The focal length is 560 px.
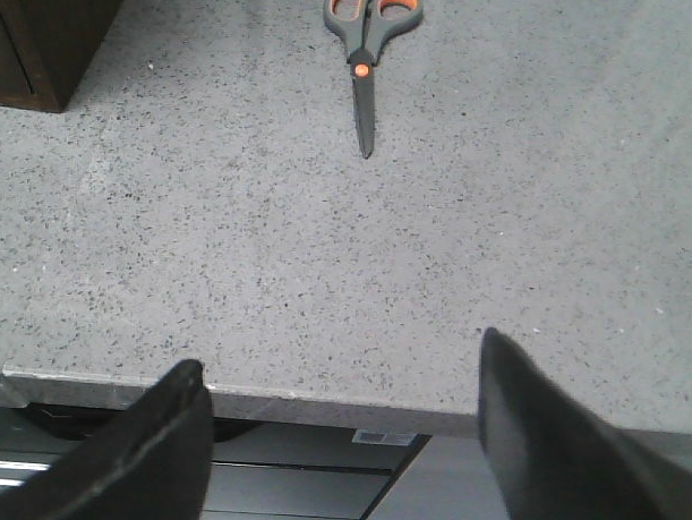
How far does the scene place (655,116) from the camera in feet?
1.37

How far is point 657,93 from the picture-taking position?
435 millimetres

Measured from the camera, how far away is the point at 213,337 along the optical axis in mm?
281

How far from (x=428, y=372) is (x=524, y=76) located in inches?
10.29

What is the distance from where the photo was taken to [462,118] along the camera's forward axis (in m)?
0.39

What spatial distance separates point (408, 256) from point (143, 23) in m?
0.27

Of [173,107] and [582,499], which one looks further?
[173,107]

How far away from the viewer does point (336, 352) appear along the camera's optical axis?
28.4cm

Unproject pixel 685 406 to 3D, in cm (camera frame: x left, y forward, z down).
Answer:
(-17.3, 29.1, 7.4)

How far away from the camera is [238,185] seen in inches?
13.23

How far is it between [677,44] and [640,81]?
0.246 feet

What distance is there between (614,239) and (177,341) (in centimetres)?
26.3

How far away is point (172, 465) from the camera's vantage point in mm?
93

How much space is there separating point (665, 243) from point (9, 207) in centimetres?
38.6

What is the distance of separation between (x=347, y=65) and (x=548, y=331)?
0.24 meters

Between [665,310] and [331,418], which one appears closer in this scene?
[331,418]

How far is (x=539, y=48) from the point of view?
0.45m

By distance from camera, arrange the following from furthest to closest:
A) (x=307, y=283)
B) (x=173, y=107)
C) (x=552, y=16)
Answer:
(x=552, y=16) > (x=173, y=107) > (x=307, y=283)

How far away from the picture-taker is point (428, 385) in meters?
0.28

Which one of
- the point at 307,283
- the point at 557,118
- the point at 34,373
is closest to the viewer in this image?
the point at 34,373

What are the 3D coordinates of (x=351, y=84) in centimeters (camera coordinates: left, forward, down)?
(-0.4, 40.0, -12.7)

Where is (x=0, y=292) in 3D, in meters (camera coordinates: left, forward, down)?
(0.174, 0.281, 0.016)
